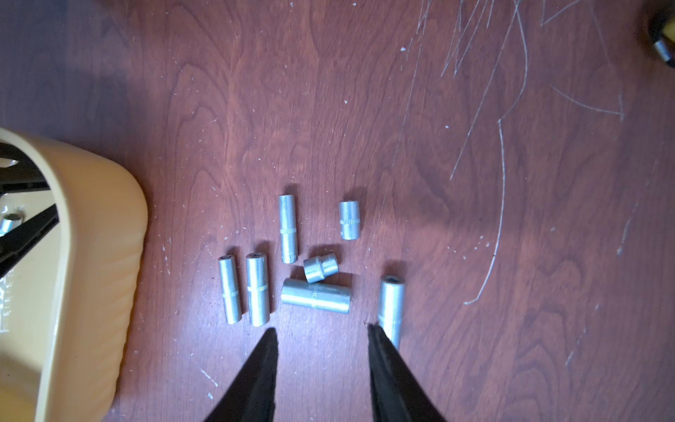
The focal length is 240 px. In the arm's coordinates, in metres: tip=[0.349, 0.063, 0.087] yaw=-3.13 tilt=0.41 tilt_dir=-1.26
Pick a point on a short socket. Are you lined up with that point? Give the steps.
Short socket: pixel (320, 266)
Spot straight below the gripper: (342, 275)
Error right in the image ≈ -0.014 m
Error up in the image ≈ 0.009 m
Image right, in the arm's axes = (cos(yaw), sin(yaw)) = (cos(-3.13), sin(-3.13)) = (-1.000, -0.012)
Image up, in the arm's axes = (-sin(yaw), cos(yaw)) = (0.012, -1.000)
Move = error right * image right + error up * image up = -0.014 * (-1.000, -0.012) + 0.009 * (0.012, -1.000) = (0.014, -0.009) m
Goal = tip + move = (0.349, 0.063) + (0.014, -0.009) = (0.363, 0.054) m
Distance to move = sqrt(0.014^2 + (-0.009)^2) = 0.017 m
Lined up (within 0.02 m)? 0.017 < 0.02, so yes
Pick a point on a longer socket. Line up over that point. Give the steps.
Longer socket: pixel (322, 296)
Spot straight below the gripper: (342, 275)
Error right in the image ≈ -0.012 m
Error up in the image ≈ -0.010 m
Image right, in the arm's axes = (cos(yaw), sin(yaw)) = (cos(-3.13), sin(-3.13)) = (-1.000, -0.012)
Image up, in the arm's axes = (-sin(yaw), cos(yaw)) = (0.012, -1.000)
Move = error right * image right + error up * image up = -0.012 * (-1.000, -0.012) + (-0.010) * (0.012, -1.000) = (0.012, 0.010) m
Goal = tip + move = (0.349, 0.063) + (0.012, 0.010) = (0.361, 0.073) m
Distance to move = sqrt(0.012^2 + 0.010^2) = 0.016 m
Lined up already (within 0.02 m)? 0.016 < 0.02, so yes
